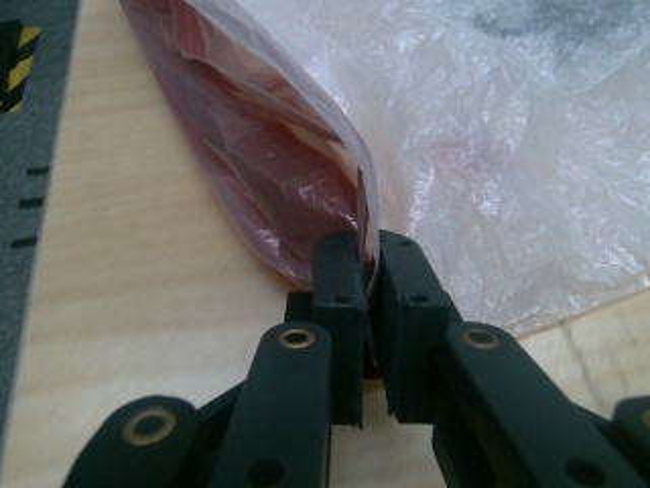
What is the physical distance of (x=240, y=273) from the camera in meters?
0.126

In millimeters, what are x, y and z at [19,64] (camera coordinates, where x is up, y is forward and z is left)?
(450, 1083, 766)

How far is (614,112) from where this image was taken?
15.8 cm

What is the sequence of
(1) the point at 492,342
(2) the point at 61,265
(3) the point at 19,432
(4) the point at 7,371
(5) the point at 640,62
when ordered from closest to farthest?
1. (1) the point at 492,342
2. (3) the point at 19,432
3. (2) the point at 61,265
4. (5) the point at 640,62
5. (4) the point at 7,371

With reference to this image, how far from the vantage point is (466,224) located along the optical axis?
137 mm

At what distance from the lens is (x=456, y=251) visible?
0.436 ft

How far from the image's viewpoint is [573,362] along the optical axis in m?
0.116

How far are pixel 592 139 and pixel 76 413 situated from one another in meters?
0.181

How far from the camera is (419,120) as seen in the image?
0.509 ft

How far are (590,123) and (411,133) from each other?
0.210ft

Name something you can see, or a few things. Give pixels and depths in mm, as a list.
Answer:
- bag [545, 153]: 150 mm

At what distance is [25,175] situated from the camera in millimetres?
937

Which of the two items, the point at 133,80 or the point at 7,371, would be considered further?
the point at 7,371

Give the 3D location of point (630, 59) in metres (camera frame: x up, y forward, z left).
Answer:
(0.070, 0.168, -0.116)

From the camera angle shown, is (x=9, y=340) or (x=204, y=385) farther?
(x=9, y=340)

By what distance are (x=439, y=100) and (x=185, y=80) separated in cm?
9.1

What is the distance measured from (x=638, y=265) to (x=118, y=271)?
0.506 ft

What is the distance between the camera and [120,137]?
0.157 metres
